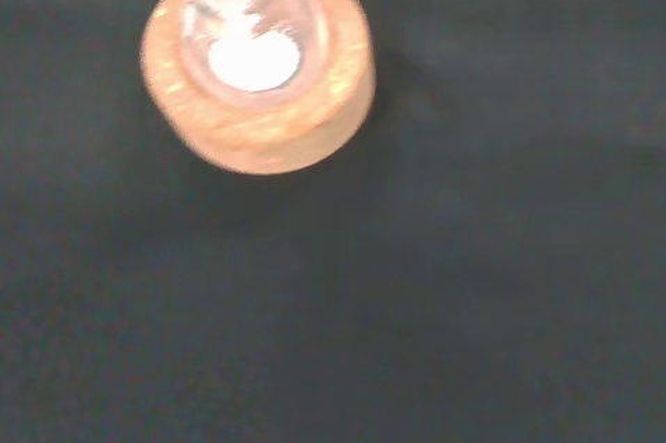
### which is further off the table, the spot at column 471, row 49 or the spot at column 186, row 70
spot at column 186, row 70

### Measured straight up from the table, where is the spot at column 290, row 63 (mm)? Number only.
29

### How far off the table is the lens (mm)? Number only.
299

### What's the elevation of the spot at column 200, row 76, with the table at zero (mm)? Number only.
30

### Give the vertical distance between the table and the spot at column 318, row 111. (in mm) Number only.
27

